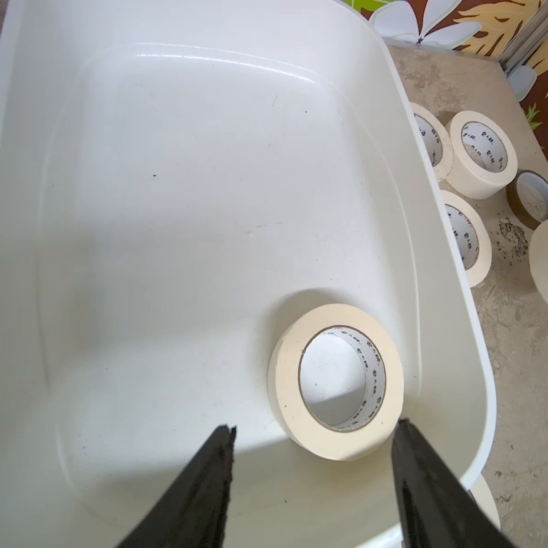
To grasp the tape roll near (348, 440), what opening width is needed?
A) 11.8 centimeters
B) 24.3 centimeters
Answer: A
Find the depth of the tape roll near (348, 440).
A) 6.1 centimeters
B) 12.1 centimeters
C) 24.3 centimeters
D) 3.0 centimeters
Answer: C
